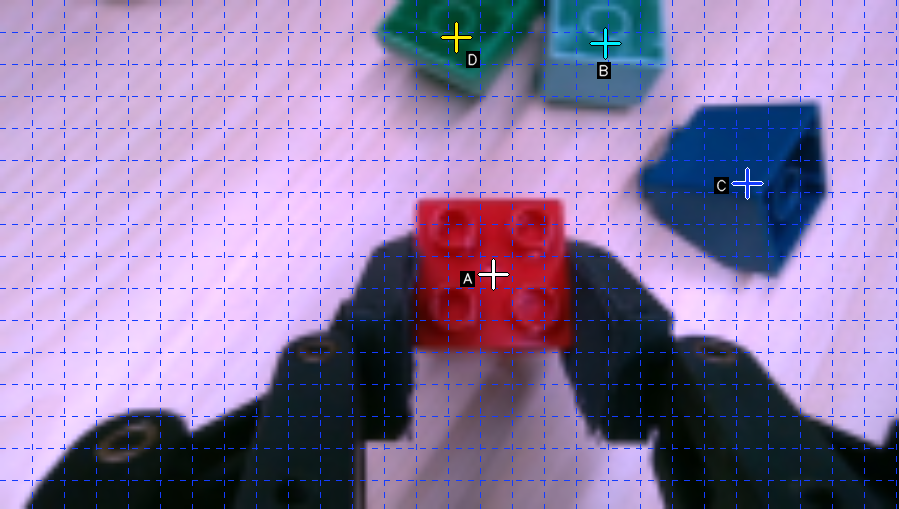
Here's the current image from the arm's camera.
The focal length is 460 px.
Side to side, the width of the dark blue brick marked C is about 4.3 cm.
